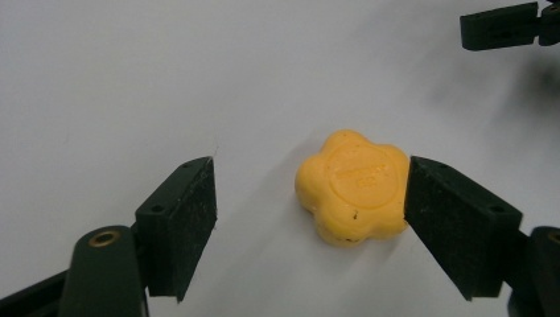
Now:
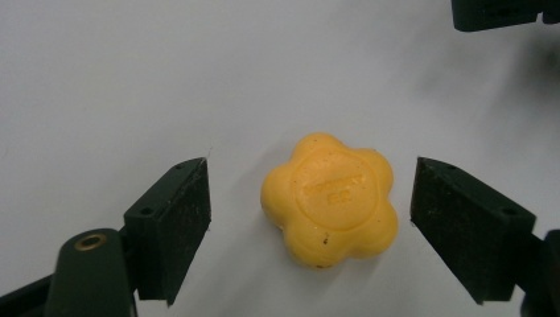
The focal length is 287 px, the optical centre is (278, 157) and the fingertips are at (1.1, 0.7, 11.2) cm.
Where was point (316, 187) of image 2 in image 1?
[346, 172]
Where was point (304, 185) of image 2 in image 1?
[336, 170]
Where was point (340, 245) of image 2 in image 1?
[367, 220]
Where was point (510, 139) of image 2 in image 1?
[512, 145]
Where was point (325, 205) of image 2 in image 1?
[354, 187]
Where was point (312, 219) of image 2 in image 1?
[343, 199]
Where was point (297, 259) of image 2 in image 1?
[328, 234]
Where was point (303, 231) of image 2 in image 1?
[335, 208]
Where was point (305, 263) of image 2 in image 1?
[336, 237]
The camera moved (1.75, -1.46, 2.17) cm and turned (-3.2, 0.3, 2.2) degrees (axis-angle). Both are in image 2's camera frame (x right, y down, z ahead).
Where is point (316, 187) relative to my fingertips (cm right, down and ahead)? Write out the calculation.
In image 1: (346, 172)
Lens distortion: small
With the camera's turn undone = (346, 172) rotated by (3.2, -0.3, -2.2) degrees = (345, 153)
Disparity in y = 153 - 187 = -34 px
Pixels from centre = 153 - 157 = -4 px
Depth = (focal length * move down - pixels from centre * move ahead) / disparity = (287 * (-1.46) - (-4) * 2.17) / (-34) = (-419.02 - (-8.68)) / (-34) = -410.34 / (-34) = 12.1 cm
Right of the camera = (x - centre x) * depth / focal length = (316 - 278) * 12.1 / 287 = 1.6 cm
Down from the camera = (y - centre y) * depth / focal length = (187 - 157) * 12.1 / 287 = 1.3 cm
From the fingertips = (right, down, depth) - fingertips = (1.6, 1.3, 12.1) - (1.1, 0.7, 11.2) = (0.5, 0.6, 0.9) cm
Between the fingers? maybe
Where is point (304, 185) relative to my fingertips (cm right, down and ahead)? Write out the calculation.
In image 1: (336, 170)
Lens distortion: small
With the camera's turn undone = (336, 170) rotated by (3.2, -0.3, -2.2) degrees = (335, 152)
Disparity in y = 152 - 185 = -33 px
Pixels from centre = 152 - 157 = -5 px
Depth = (focal length * move down - pixels from centre * move ahead) / disparity = (287 * (-1.46) - (-5) * 2.17) / (-33) = (-419.02 - (-10.85)) / (-33) = -408.17 / (-33) = 12.4 cm
Right of the camera = (x - centre x) * depth / focal length = (304 - 278) * 12.4 / 287 = 1.1 cm
Down from the camera = (y - centre y) * depth / focal length = (185 - 157) * 12.4 / 287 = 1.2 cm
From the fingertips = (right, down, depth) - fingertips = (1.1, 1.2, 12.4) - (1.1, 0.7, 11.2) = (0.0, 0.5, 1.2) cm
Between the fingers? maybe
